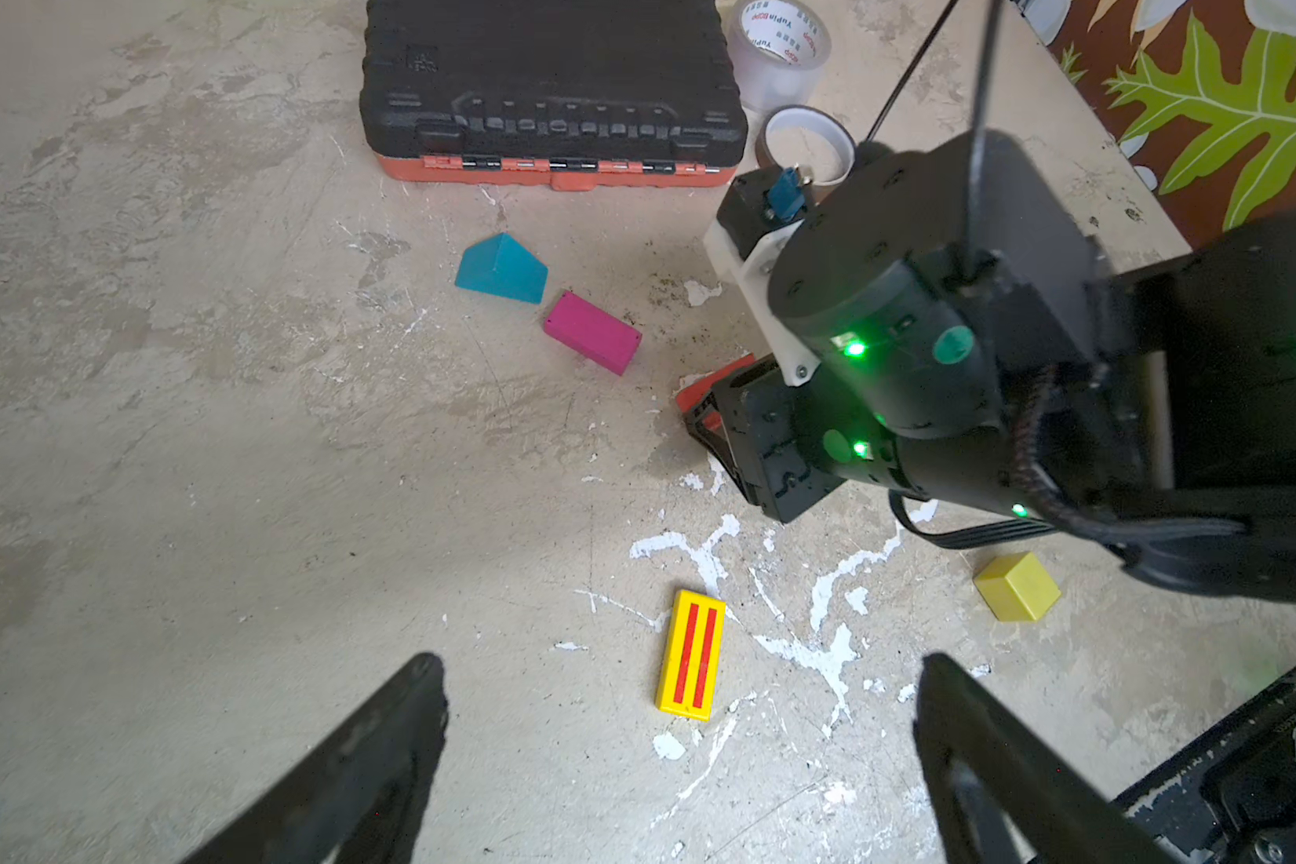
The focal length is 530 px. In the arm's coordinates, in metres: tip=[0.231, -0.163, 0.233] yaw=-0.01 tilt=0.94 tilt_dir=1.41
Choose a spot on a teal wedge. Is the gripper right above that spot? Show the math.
Teal wedge: at (501, 268)
Going straight down, the gripper lands at: (592, 675)
Offset right in the image: about -0.076 m
Offset up in the image: about 0.221 m
Image right, in the arm's axes = (cos(yaw), sin(yaw)) = (cos(-0.01), sin(-0.01)) = (1.000, -0.010)
Image up, in the arm's axes = (-sin(yaw), cos(yaw)) = (0.010, 1.000)
Move = offset right * image right + offset up * image up = -0.076 * (1.000, -0.010) + 0.221 * (0.010, 1.000) = (-0.074, 0.222) m
Goal = tip + move = (0.231, -0.163) + (-0.074, 0.222) = (0.157, 0.059) m
Distance to move = sqrt((-0.074)^2 + 0.222^2) = 0.234 m
Lined up (within 0.02 m)? 0.234 >= 0.02, so no
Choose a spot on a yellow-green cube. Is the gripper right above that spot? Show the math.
Yellow-green cube: at (1015, 585)
Going straight down, the gripper lands at: (592, 675)
Offset right in the image: about 0.258 m
Offset up in the image: about 0.045 m
Image right, in the arm's axes = (cos(yaw), sin(yaw)) = (cos(-0.01), sin(-0.01)) = (1.000, -0.010)
Image up, in the arm's axes = (-sin(yaw), cos(yaw)) = (0.010, 1.000)
Move = offset right * image right + offset up * image up = 0.258 * (1.000, -0.010) + 0.045 * (0.010, 1.000) = (0.258, 0.042) m
Goal = tip + move = (0.231, -0.163) + (0.258, 0.042) = (0.489, -0.121) m
Distance to move = sqrt(0.258^2 + 0.042^2) = 0.261 m
Lined up (within 0.02 m)? 0.261 >= 0.02, so no
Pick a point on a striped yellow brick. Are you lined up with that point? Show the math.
Striped yellow brick: at (692, 654)
Going straight down, the gripper lands at: (592, 675)
Offset right in the image: about 0.053 m
Offset up in the image: about 0.010 m
Image right, in the arm's axes = (cos(yaw), sin(yaw)) = (cos(-0.01), sin(-0.01)) = (1.000, -0.010)
Image up, in the arm's axes = (-sin(yaw), cos(yaw)) = (0.010, 1.000)
Move = offset right * image right + offset up * image up = 0.053 * (1.000, -0.010) + 0.010 * (0.010, 1.000) = (0.053, 0.009) m
Goal = tip + move = (0.231, -0.163) + (0.053, 0.009) = (0.284, -0.154) m
Distance to move = sqrt(0.053^2 + 0.009^2) = 0.054 m
Lined up (within 0.02 m)? 0.054 >= 0.02, so no
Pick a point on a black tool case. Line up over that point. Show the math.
Black tool case: at (551, 53)
Going straight down, the gripper lands at: (592, 675)
Offset right in the image: about -0.059 m
Offset up in the image: about 0.372 m
Image right, in the arm's axes = (cos(yaw), sin(yaw)) = (cos(-0.01), sin(-0.01)) = (1.000, -0.010)
Image up, in the arm's axes = (-sin(yaw), cos(yaw)) = (0.010, 1.000)
Move = offset right * image right + offset up * image up = -0.059 * (1.000, -0.010) + 0.372 * (0.010, 1.000) = (-0.055, 0.373) m
Goal = tip + move = (0.231, -0.163) + (-0.055, 0.373) = (0.176, 0.210) m
Distance to move = sqrt((-0.055)^2 + 0.373^2) = 0.377 m
Lined up before moving (within 0.02 m)? 0.377 >= 0.02, so no
